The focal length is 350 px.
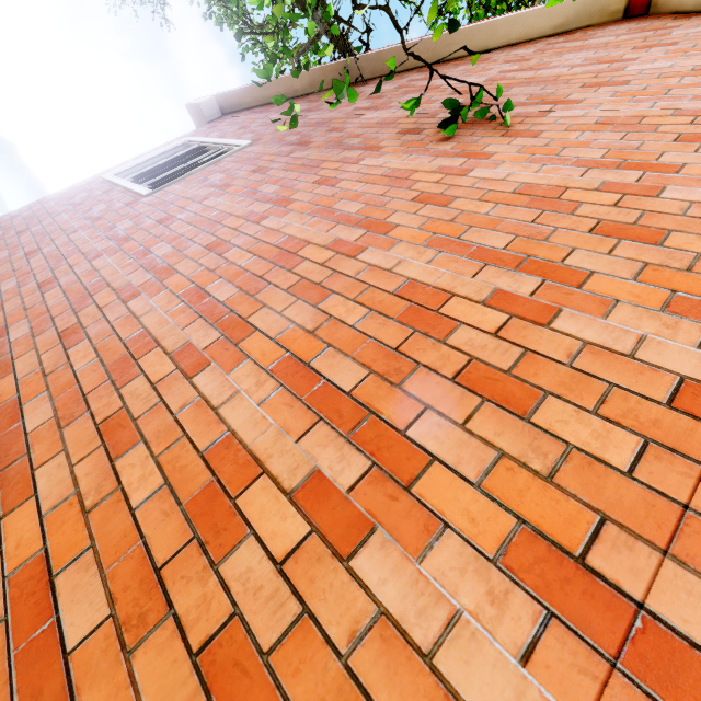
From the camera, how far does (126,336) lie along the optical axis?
6.07 feet

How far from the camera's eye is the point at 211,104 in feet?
19.2

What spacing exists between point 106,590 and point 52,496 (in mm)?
489

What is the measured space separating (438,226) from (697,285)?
3.53ft

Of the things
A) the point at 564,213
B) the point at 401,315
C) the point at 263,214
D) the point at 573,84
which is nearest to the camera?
the point at 401,315

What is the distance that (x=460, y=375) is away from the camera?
118 cm

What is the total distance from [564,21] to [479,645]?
618 cm

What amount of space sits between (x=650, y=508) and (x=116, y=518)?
58.0 inches

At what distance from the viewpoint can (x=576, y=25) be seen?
13.8 feet

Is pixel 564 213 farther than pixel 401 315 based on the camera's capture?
Yes

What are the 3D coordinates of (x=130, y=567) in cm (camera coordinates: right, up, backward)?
(-62, -62, -99)

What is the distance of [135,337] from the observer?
5.98ft

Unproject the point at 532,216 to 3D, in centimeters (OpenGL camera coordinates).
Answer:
(90, 66, -173)

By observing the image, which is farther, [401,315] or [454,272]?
[454,272]

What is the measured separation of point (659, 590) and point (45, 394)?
2.30m

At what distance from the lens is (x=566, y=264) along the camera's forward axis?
143 centimetres

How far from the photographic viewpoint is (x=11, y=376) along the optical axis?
1.85 m

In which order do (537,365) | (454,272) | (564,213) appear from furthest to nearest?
(564,213) → (454,272) → (537,365)

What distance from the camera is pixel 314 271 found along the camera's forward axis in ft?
6.09

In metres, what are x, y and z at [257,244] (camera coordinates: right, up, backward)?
(-0.59, 0.68, -2.24)

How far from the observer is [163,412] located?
4.57 ft

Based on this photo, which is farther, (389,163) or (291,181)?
(291,181)

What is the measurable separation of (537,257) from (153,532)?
1739mm
